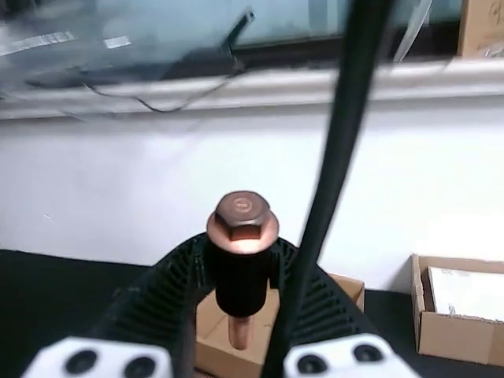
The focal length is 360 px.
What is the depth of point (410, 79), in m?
0.366
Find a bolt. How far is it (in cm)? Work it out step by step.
Pixel: (242, 212)
Edge pixels: (215, 216), (267, 216)
Apparent size = 267 − 215 = 52 px
Real size ≈ 1.7 cm
Distance from the camera = focal length × real size / apparent size = 360 × 1.7 / 52 = 11.8 cm
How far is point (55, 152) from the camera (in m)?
0.556
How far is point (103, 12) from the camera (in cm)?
52.9
